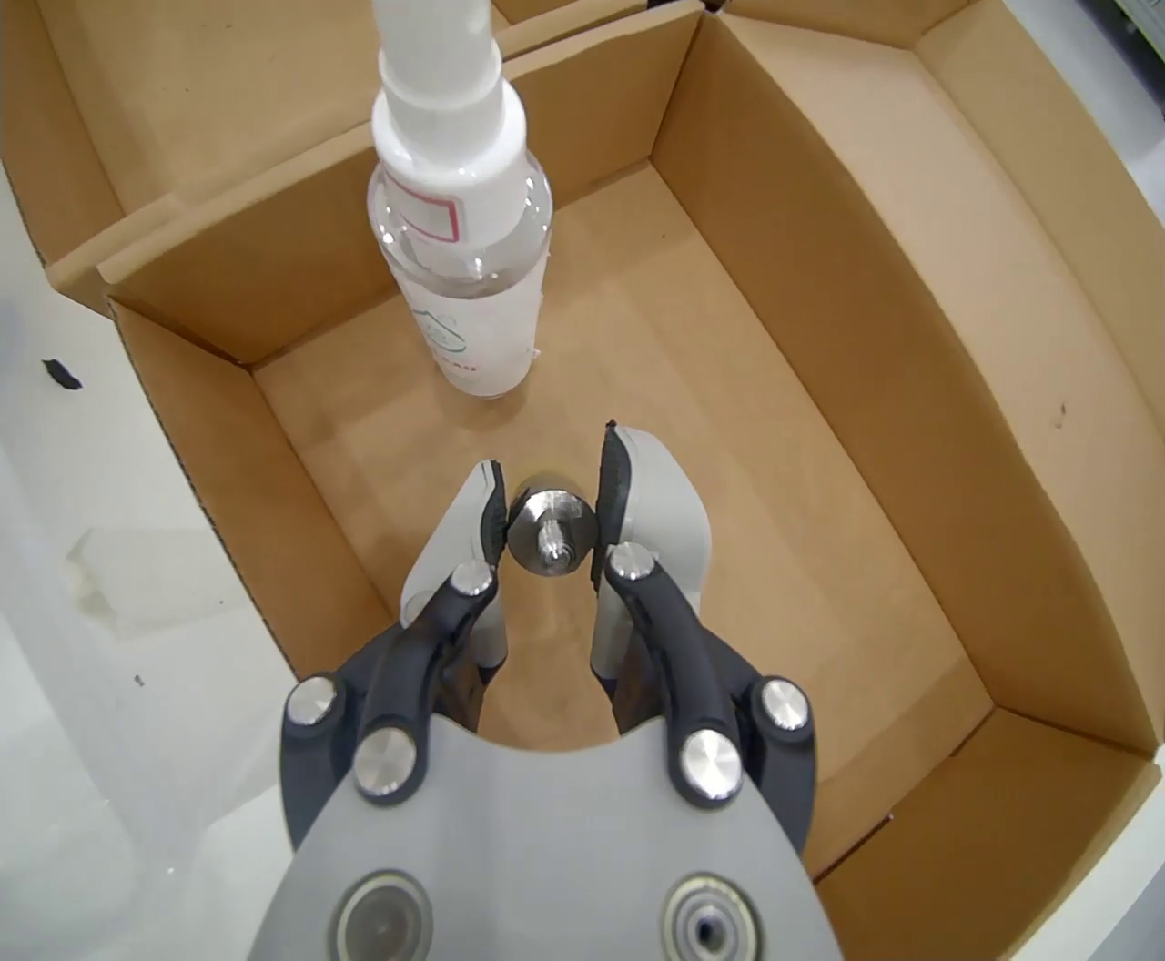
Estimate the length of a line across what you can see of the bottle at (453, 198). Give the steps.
Real span: about 4.0 cm
Endpoints: (367, 198), (552, 198)
Span in the image = 552 - 367 = 185 px
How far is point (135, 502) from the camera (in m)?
0.165
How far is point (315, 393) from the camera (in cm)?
17.6
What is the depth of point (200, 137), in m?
0.183
